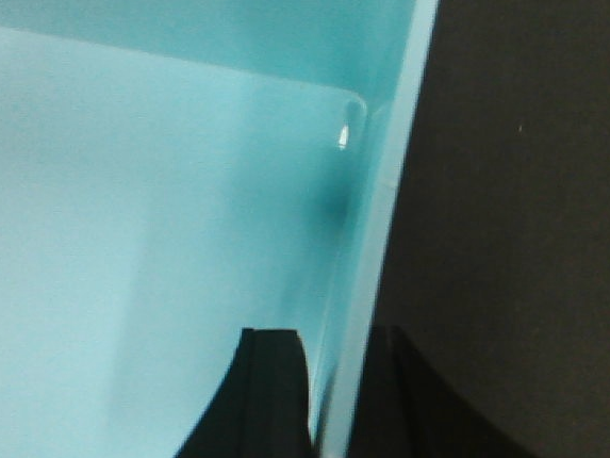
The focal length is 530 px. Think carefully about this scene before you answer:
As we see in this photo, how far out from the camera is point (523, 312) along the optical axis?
27.8 centimetres

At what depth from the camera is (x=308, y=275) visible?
197 mm

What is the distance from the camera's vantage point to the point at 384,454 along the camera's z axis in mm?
78

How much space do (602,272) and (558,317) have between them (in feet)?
0.115

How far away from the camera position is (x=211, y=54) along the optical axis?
198 millimetres

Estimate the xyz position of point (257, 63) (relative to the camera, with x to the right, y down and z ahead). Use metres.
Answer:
(-0.018, -0.062, 0.197)

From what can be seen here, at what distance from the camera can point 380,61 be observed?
0.151 m

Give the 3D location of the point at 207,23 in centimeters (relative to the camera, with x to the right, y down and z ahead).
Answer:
(-3.3, -7.0, 18.0)

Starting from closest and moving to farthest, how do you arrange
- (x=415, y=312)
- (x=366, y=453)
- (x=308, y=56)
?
1. (x=366, y=453)
2. (x=308, y=56)
3. (x=415, y=312)

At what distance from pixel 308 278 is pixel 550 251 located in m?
0.158

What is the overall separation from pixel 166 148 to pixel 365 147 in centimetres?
7.5

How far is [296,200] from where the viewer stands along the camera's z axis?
0.200 m

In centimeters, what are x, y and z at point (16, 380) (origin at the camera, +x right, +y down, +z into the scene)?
(-10.1, 5.3, 18.9)

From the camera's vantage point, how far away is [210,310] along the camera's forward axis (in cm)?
19.2

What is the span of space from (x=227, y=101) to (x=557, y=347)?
8.28 inches

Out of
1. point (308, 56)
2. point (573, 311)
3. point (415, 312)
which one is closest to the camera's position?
point (308, 56)

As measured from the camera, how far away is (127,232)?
0.638ft

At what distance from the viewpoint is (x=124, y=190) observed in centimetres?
19.6

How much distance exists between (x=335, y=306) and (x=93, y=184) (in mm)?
100

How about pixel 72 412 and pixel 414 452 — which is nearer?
pixel 414 452

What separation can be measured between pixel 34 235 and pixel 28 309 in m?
0.026

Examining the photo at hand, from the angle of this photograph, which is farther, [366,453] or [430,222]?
[430,222]

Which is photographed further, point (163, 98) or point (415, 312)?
point (415, 312)
